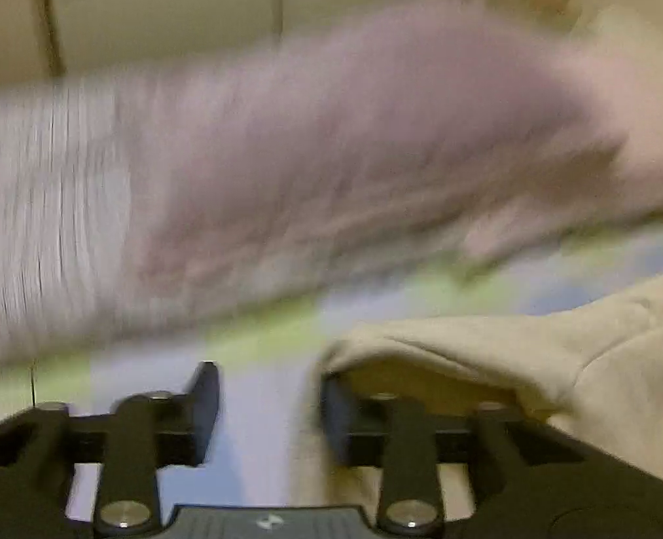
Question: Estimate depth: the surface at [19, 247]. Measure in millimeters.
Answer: 537 millimeters

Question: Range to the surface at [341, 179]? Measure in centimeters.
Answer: 61.5 centimeters

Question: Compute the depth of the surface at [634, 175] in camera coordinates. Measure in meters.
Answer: 0.770 meters

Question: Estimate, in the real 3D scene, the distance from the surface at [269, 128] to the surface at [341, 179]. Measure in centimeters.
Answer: 11.4 centimeters

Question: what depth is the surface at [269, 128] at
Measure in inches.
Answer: 23.8 inches

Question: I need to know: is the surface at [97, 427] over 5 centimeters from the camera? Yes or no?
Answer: yes

